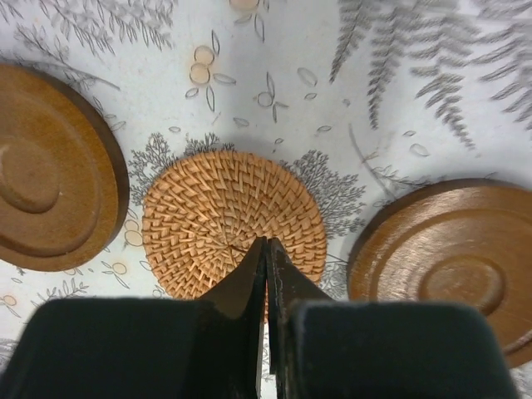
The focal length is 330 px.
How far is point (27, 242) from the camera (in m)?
0.180
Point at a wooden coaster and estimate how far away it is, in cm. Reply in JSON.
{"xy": [65, 184], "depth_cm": 16.5}
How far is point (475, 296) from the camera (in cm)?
15.9
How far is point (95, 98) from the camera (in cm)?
15.5
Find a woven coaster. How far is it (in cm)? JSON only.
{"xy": [219, 199], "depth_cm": 16.0}
